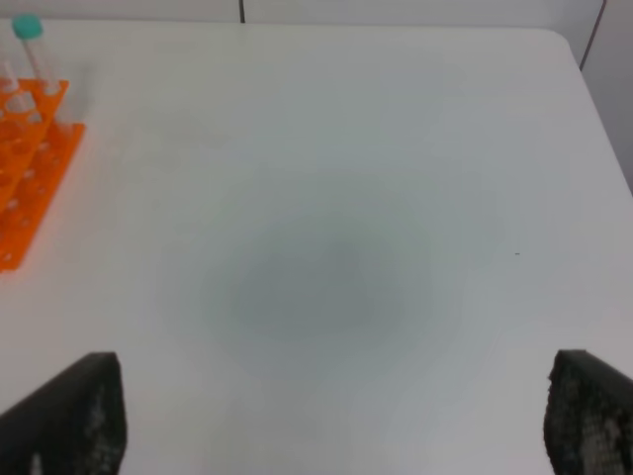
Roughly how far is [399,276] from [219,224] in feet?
0.465

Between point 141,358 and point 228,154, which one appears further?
point 228,154

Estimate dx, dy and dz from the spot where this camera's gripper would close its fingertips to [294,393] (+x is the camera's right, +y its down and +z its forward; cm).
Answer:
(-1.7, 6.3, 24.1)

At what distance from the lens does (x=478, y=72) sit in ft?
1.984

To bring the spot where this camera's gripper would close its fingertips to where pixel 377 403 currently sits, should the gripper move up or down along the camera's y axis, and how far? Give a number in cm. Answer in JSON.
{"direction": "down", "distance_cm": 6.8}

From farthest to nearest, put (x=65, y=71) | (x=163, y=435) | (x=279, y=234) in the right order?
(x=65, y=71)
(x=279, y=234)
(x=163, y=435)

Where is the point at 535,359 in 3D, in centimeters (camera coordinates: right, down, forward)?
(13.5, 7.6, 37.9)

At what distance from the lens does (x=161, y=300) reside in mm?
408

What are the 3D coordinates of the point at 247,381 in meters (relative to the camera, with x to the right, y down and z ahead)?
(-0.043, 0.087, 0.366)

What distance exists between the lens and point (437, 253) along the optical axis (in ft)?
1.442

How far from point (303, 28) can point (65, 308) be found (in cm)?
40.2

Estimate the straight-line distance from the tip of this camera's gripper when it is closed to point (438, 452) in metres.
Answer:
0.242

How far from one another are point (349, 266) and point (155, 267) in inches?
5.41

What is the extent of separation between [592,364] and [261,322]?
302 millimetres

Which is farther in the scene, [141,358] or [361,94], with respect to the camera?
[361,94]

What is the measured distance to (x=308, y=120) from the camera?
1.795ft

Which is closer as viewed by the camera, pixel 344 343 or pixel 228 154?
pixel 344 343

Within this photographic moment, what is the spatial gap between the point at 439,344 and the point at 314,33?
400 mm

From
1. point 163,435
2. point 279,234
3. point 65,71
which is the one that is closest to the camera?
point 163,435

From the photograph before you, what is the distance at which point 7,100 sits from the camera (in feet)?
1.495

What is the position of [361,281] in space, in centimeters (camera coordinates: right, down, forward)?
(3.0, 3.0, 42.1)

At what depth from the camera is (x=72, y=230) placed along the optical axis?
17.71 inches

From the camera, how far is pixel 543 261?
17.13 inches

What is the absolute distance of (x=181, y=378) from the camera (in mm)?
368

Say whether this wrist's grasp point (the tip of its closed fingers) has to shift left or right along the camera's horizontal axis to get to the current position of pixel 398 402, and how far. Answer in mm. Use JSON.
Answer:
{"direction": "right", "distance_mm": 45}

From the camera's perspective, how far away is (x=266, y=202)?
18.68 inches

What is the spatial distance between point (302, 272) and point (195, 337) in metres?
0.087
